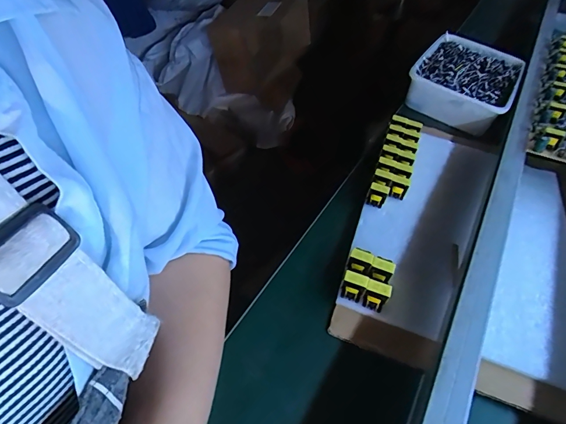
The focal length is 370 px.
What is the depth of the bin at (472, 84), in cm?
61.2
